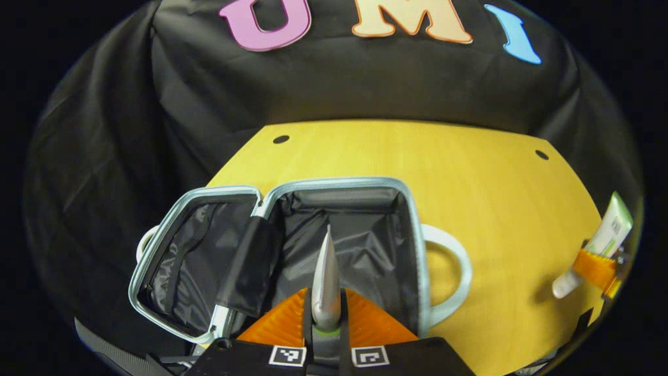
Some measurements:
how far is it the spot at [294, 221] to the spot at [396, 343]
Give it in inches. 11.7 inches
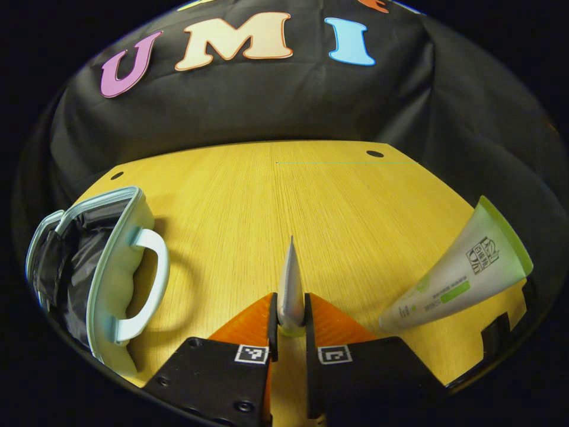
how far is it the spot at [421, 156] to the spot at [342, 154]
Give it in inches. 16.0 inches
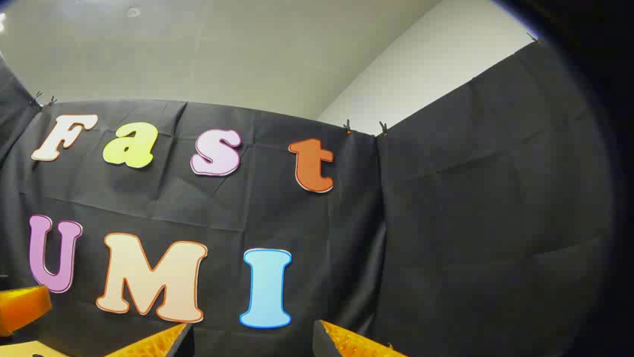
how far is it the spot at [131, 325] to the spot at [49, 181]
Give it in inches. 28.5 inches
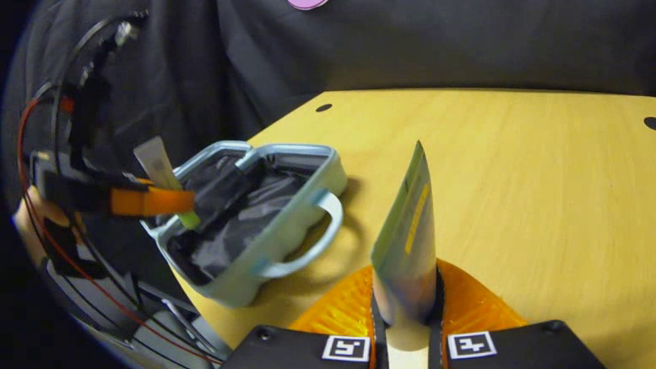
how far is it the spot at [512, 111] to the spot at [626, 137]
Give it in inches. 10.0 inches
